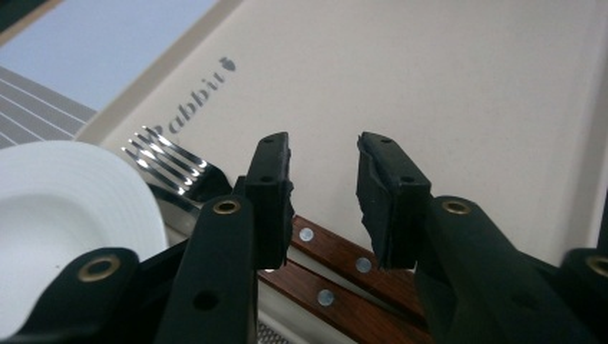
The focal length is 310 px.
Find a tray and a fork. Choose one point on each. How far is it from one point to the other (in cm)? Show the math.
Tray: pixel (469, 78), depth ~ 17.4 cm
Fork: pixel (188, 175), depth ~ 17.4 cm
Offset across the image ~ 16.7 cm
Depth offset = 17.4 - 17.4 = 0.0 cm
Straight-line distance = sqrt(offset across the image**2 + depth offset**2) = sqrt(16.7**2 + 0.0**2) = 16.7 cm
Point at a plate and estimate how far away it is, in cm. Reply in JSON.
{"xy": [79, 207], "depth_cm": 14.8}
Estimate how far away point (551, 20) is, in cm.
18.5
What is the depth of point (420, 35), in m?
0.20
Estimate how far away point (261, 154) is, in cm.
9.6
